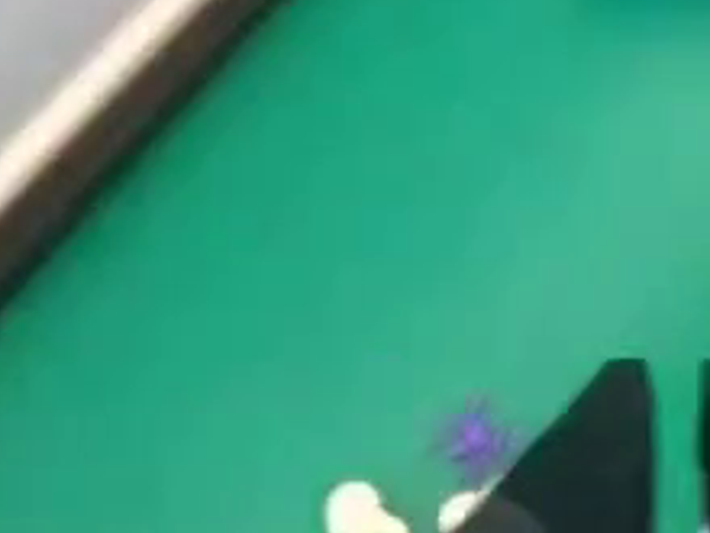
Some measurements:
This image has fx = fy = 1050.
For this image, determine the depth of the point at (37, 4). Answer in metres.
1.510 metres
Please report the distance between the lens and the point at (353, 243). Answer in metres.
0.423 metres
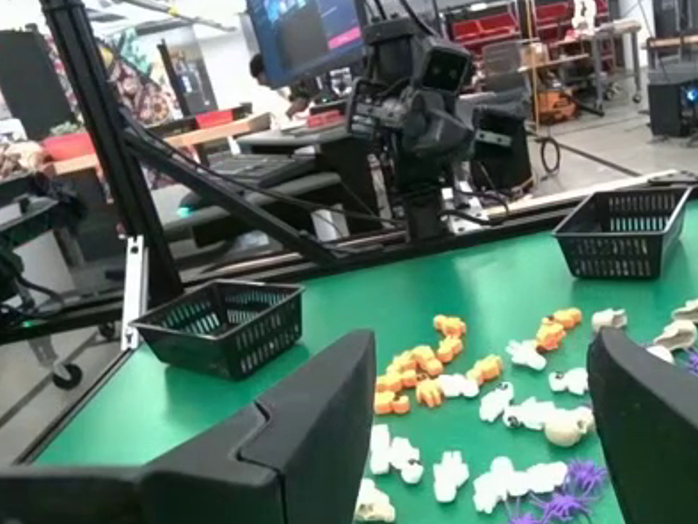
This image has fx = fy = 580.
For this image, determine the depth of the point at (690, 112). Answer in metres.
3.502 metres
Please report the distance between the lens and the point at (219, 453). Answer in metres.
0.064 metres
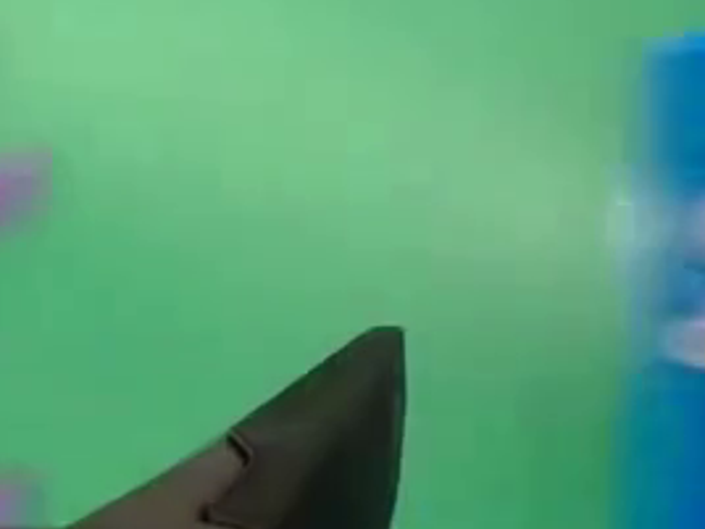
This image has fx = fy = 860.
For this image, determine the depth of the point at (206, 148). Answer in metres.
0.268 metres
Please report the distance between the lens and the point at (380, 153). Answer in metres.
0.246 metres
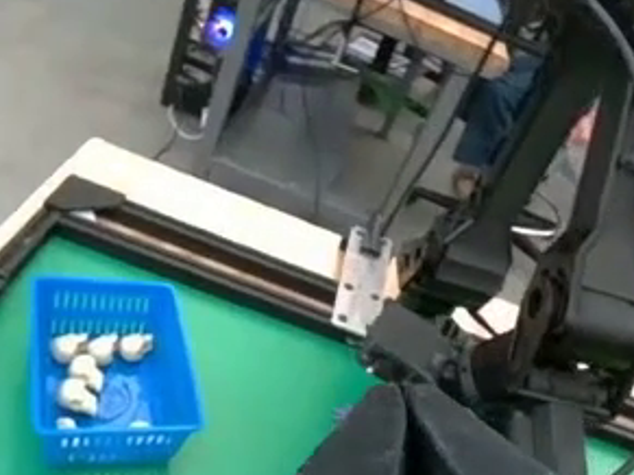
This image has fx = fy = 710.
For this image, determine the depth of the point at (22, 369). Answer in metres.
0.539 metres
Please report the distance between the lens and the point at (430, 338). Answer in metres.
0.556 metres
